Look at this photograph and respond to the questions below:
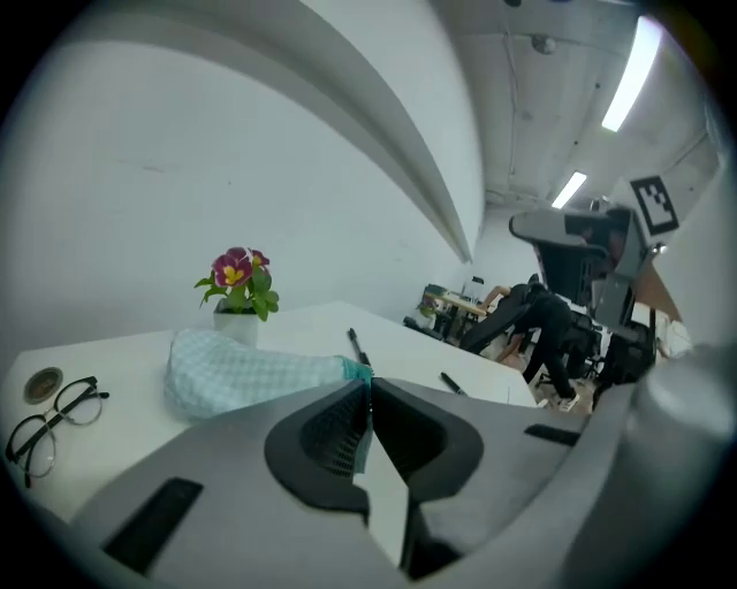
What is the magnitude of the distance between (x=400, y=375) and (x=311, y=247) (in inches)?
18.25

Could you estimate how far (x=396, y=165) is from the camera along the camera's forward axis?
756 millimetres

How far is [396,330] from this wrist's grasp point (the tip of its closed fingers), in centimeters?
37.5

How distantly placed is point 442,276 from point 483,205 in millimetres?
2433

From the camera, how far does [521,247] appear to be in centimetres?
345.9

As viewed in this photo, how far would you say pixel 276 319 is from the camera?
0.37m

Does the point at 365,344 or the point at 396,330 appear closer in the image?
the point at 365,344

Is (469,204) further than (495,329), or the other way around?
(469,204)

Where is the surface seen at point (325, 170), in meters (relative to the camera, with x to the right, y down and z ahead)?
(-0.137, -0.399, 0.483)

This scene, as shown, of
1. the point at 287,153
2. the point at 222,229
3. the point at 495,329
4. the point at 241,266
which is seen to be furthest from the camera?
the point at 495,329

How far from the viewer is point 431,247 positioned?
1.50 metres

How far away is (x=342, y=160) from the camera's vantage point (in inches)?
20.29

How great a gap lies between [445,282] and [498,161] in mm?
2405

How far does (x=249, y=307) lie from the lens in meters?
0.22

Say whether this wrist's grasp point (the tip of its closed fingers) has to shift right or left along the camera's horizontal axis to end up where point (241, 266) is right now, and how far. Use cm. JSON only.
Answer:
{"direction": "left", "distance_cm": 17.4}

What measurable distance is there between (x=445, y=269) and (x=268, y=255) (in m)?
2.19

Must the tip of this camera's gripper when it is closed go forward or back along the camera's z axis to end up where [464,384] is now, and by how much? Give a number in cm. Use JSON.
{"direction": "forward", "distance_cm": 17.1}

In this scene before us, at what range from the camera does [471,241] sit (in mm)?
2608

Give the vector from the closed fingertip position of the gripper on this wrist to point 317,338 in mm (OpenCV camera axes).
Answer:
(-110, 37, 227)

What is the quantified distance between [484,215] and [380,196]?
4.52 m

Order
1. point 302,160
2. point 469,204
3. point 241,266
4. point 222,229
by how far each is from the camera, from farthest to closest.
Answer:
point 469,204, point 302,160, point 222,229, point 241,266

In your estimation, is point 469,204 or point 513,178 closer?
point 469,204

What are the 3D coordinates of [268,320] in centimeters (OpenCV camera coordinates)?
(-21.9, 5.8, 35.2)

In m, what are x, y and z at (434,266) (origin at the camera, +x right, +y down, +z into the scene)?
(0.712, -0.300, 1.775)

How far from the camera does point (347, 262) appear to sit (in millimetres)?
705

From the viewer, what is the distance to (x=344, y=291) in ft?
2.46

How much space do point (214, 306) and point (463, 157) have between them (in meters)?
1.86
